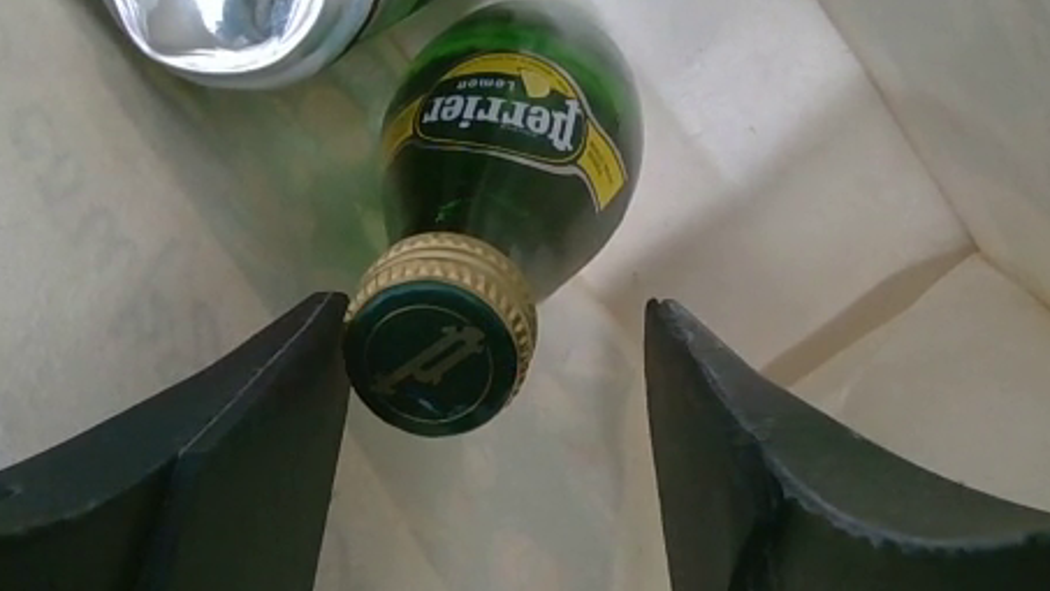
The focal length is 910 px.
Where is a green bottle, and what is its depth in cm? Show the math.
Pixel: (513, 130)
Opposite edges: (383, 159), (578, 271)
Span in the image = √((578 − 383)² + (271 − 159)²) = 225 px
Real span ≈ 4.6 cm
Distance = focal length × real span ÷ span in the image = 910 × 4.6 ÷ 225 = 18.6 cm
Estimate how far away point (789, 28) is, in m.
0.29
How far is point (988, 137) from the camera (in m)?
0.23
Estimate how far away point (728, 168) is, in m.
0.31
